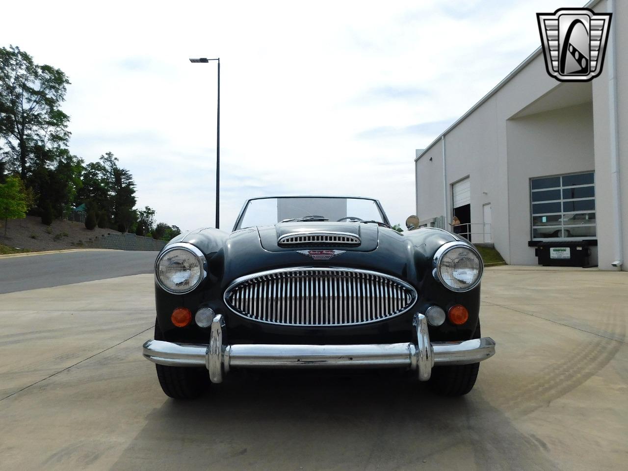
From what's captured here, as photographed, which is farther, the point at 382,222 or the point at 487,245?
the point at 487,245

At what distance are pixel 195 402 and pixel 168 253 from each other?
871mm

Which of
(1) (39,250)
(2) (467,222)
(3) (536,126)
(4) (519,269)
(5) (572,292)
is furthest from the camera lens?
(1) (39,250)

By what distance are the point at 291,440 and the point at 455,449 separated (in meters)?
0.72

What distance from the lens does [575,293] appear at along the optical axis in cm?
771

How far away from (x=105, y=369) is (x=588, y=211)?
1719cm

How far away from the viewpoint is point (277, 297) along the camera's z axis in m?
2.34

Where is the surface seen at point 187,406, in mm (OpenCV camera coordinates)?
(-695, 937, 2605)

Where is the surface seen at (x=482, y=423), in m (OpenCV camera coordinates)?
(0.83, 0.93, 2.35)

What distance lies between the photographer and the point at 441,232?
9.07ft

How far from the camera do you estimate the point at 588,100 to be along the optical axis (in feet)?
51.6

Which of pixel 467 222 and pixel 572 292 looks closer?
pixel 572 292

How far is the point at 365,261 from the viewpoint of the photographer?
96.1 inches

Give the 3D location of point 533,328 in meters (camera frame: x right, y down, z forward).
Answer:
(2.19, 0.93, 4.75)

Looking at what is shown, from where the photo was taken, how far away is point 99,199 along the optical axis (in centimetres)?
6072

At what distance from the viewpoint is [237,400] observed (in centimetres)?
269

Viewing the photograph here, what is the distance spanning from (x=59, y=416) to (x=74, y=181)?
4469 cm

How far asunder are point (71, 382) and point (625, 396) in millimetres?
3391

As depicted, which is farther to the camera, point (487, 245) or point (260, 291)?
point (487, 245)

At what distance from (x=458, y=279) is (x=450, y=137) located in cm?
2346

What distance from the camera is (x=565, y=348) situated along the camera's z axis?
388cm

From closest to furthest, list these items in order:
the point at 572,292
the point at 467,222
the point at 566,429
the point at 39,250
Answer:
the point at 566,429, the point at 572,292, the point at 467,222, the point at 39,250

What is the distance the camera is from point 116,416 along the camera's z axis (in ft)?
8.17
